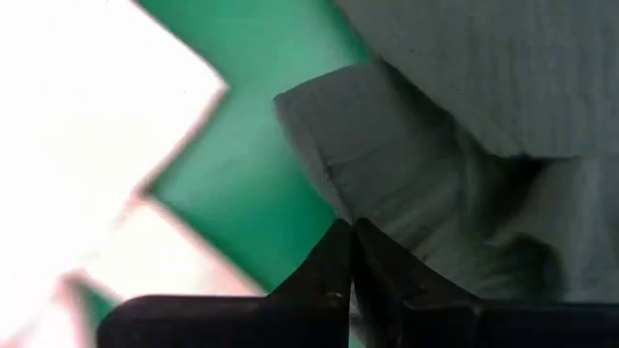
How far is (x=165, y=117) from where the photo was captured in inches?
4.56

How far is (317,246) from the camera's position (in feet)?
0.268

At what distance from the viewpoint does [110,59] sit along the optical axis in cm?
11.2

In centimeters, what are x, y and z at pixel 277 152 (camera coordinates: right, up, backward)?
(-1.4, 1.0, -12.3)

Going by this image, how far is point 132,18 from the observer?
0.368ft

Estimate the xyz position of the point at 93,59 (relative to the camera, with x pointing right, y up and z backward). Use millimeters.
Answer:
(-79, 43, -112)

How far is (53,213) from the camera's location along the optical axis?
117 mm

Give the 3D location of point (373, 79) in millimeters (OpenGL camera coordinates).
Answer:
(23, 37, -119)

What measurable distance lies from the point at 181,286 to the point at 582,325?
124 mm

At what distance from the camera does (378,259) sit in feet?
0.238

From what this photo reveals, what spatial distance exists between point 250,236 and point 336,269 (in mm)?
66

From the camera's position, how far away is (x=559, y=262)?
0.124 m

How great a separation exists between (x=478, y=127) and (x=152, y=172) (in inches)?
4.95

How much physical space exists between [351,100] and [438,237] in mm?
65

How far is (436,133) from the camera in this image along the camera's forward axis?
122mm

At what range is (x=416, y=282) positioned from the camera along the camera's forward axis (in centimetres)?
6.2
